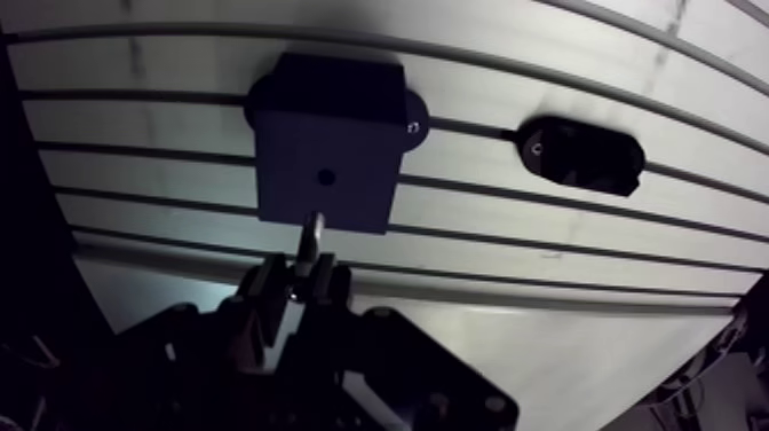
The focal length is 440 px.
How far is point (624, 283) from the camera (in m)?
0.400
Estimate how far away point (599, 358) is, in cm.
48.7
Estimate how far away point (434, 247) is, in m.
0.364
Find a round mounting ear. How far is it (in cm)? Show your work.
Location: (420, 126)
Endpoints: (416, 146), (418, 95)
Size in the image = √((418 - 416)² + (146 - 95)²) = 51 px
True size ≈ 3.3 cm
Depth = focal length · true size / size in the image = 440 · 3.3 / 51 = 28.5 cm
